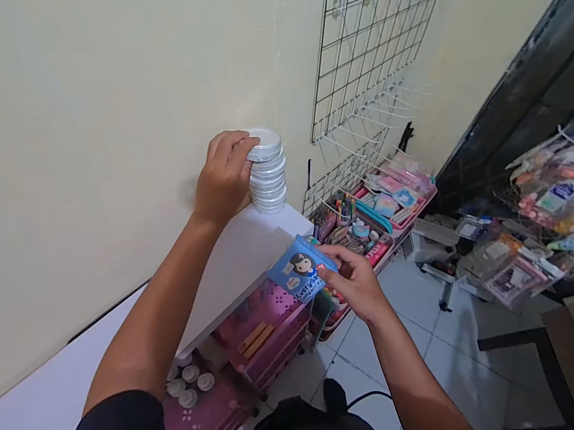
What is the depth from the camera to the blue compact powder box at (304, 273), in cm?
42.9
